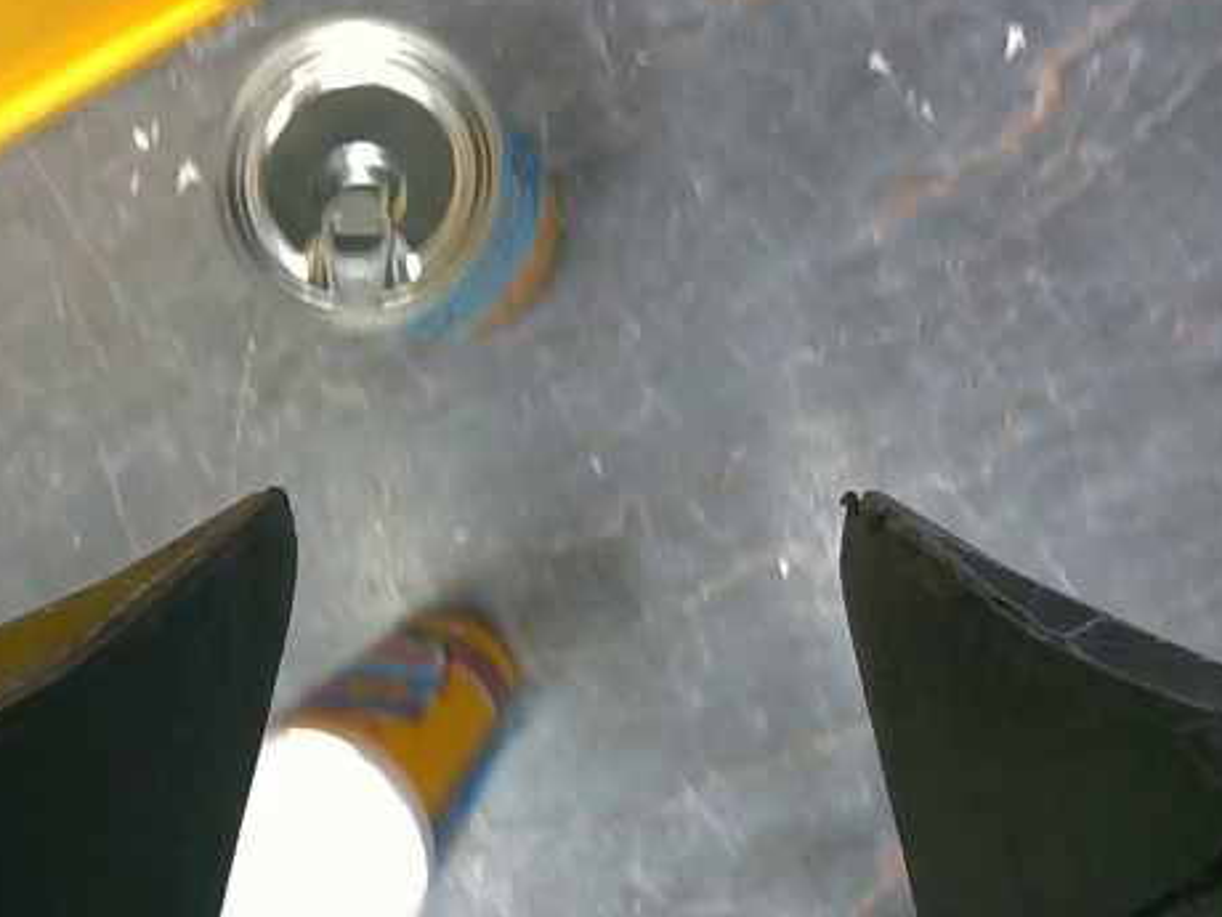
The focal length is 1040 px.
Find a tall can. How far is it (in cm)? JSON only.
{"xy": [383, 198], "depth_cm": 28.9}
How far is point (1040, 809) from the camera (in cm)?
8.9
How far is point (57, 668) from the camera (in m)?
0.086
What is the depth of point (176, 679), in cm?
10.8
